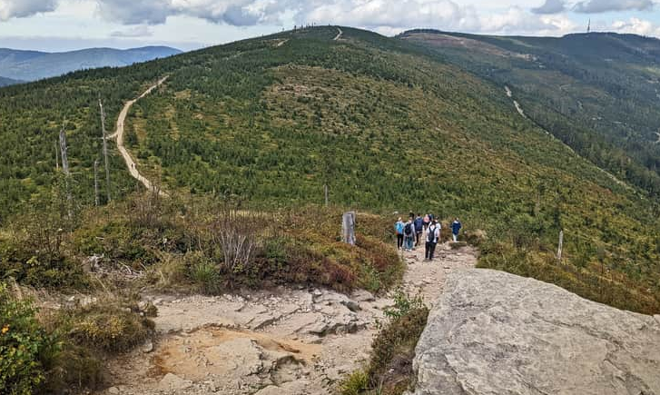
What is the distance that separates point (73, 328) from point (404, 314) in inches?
172

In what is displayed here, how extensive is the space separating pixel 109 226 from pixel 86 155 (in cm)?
2312

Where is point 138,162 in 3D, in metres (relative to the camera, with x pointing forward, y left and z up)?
(32.19, 12.29, 2.21)

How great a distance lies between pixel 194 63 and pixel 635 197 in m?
62.0

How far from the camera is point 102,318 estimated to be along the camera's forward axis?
6.69 meters

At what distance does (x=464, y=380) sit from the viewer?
3795 millimetres

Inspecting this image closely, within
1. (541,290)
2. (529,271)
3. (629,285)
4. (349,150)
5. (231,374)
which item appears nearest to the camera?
(541,290)

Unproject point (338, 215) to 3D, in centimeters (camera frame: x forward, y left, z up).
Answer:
(1894, -32, -70)

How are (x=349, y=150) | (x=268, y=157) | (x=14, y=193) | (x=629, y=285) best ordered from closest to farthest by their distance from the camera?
(x=629, y=285), (x=14, y=193), (x=268, y=157), (x=349, y=150)

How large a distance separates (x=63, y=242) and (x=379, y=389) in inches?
301

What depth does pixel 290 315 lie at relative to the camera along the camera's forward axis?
8.97m

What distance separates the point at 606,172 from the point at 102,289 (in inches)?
3369

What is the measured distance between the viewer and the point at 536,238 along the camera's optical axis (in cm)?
2389

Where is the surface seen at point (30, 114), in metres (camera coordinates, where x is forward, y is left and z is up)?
(40.00, 23.71, 6.54)

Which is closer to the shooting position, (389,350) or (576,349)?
(576,349)

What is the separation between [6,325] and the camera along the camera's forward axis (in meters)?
4.97

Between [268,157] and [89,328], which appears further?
[268,157]

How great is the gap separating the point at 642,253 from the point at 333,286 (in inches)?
1310

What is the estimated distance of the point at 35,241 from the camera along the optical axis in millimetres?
8604

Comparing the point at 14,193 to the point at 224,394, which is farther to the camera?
the point at 14,193

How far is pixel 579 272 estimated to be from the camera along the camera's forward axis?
16.7 m

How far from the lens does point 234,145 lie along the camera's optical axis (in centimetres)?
3842

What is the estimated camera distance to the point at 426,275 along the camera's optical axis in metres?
13.9
